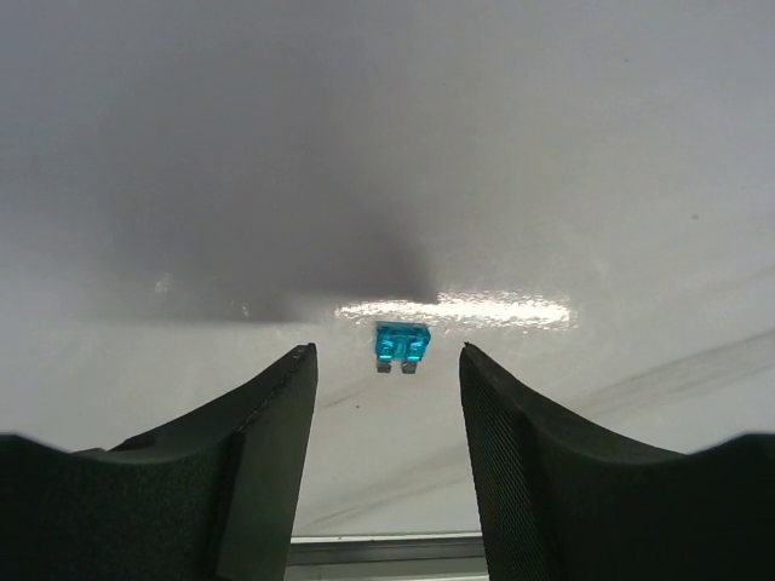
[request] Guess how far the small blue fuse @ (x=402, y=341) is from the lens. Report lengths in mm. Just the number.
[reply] 169
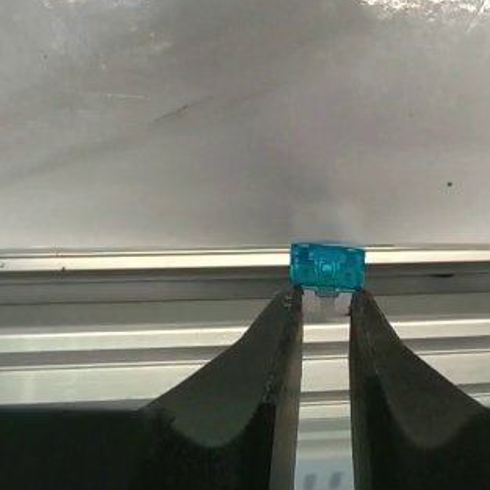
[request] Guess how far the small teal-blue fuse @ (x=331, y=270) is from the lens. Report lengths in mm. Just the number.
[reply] 150
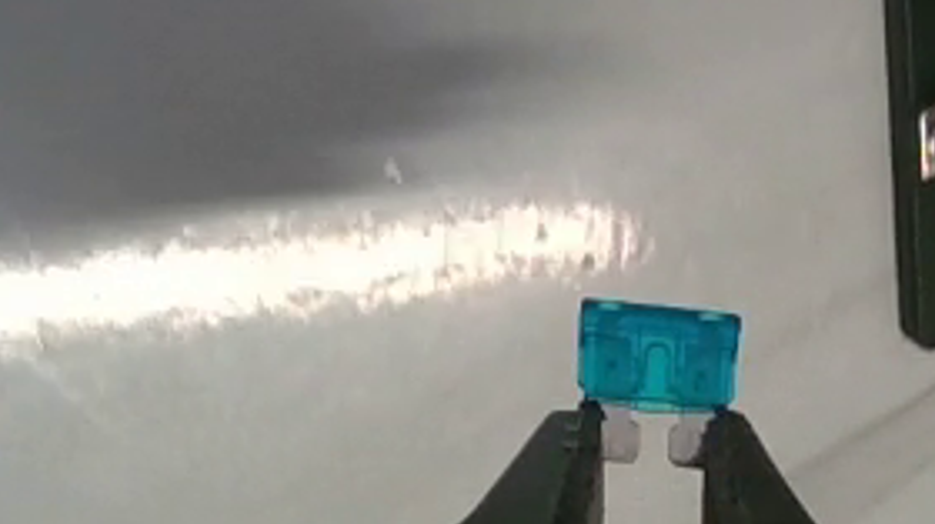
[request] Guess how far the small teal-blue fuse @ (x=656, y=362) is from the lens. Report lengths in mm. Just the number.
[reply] 150
